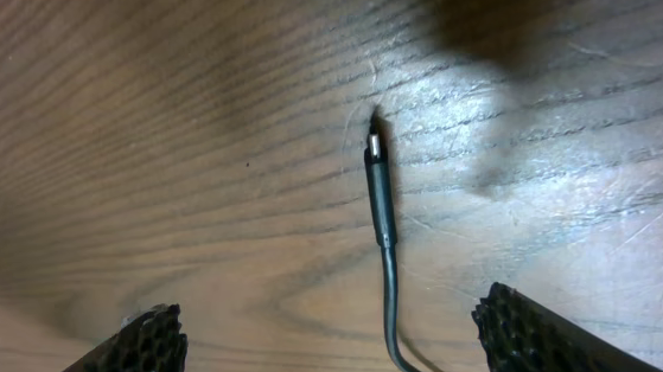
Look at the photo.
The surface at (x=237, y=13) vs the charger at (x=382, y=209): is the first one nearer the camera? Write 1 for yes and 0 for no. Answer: 1
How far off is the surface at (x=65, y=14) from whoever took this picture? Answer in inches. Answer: ~4.2 inches
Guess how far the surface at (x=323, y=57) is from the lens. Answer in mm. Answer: ~97 millimeters
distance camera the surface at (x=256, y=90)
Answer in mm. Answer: ~108 millimeters
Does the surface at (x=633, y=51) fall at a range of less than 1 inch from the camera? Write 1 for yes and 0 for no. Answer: 0
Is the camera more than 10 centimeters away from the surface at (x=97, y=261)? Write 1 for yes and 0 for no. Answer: 1
